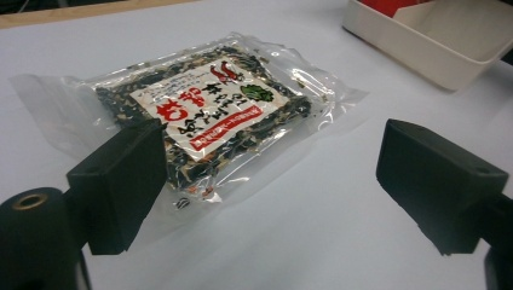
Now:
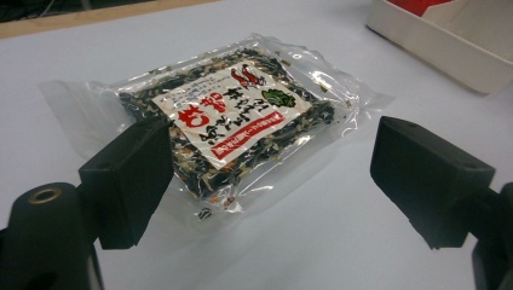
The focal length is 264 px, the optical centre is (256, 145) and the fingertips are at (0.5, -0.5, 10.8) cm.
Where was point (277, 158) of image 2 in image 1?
[255, 150]
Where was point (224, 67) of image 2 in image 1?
[203, 63]
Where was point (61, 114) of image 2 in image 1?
[34, 108]
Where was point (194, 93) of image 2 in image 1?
[172, 88]
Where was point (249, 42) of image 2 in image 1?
[229, 40]
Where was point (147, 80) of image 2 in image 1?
[124, 75]
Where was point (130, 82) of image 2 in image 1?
[107, 77]
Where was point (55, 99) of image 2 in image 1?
[27, 94]
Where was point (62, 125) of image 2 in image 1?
[35, 118]
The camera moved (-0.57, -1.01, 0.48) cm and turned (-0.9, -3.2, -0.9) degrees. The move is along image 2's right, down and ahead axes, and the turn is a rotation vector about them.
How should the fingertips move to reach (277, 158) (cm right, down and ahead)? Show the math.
Same point in image 1: (255, 150)
Lens distortion: small
With the camera's turn undone = (255, 150) rotated by (0.9, 3.2, 0.9) degrees = (270, 146)
Parallax in y = 146 - 158 = -12 px
Pixels from centre = 146 - 145 = 1 px
Depth = (focal length × move down - pixels from centre × move ahead) / parallax = (264 × (-1.01) - 1 × 0.48) / (-12) = (-266.64 - 0.48) / (-12) = -267.12 / (-12) = 22.3 cm
Right of the camera = (x - centre x) × depth / focal length = (277 - 256) × 22.3 / 264 = 1.8 cm
Down from the camera = (y - centre y) × depth / focal length = (158 - 145) × 22.3 / 264 = 1.1 cm
Offset = (right, down, depth) - fingertips = (1.8, 1.1, 22.3) - (0.5, -0.5, 10.8) = (1.3, 1.6, 11.5) cm
Between the fingers? no
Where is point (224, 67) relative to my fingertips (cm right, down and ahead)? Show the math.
Same point in image 1: (203, 63)
Lens distortion: small
With the camera's turn undone = (203, 63) rotated by (0.9, 3.2, 0.9) degrees = (219, 59)
Parallax in y = 59 - 67 = -8 px, too small to triangulate
Depth by eye ≈ 28.9 cm
Right of the camera = (x - centre x) × depth / focal length = (224 - 256) × 28.9 / 264 = -3.5 cm
Down from the camera = (y - centre y) × depth / focal length = (67 - 145) × 28.9 / 264 = -8.5 cm
Offset = (right, down, depth) - fingertips = (-3.5, -8.5, 28.9) - (0.5, -0.5, 10.8) = (-4.0, -8.0, 18.1) cm
Between the fingers? no
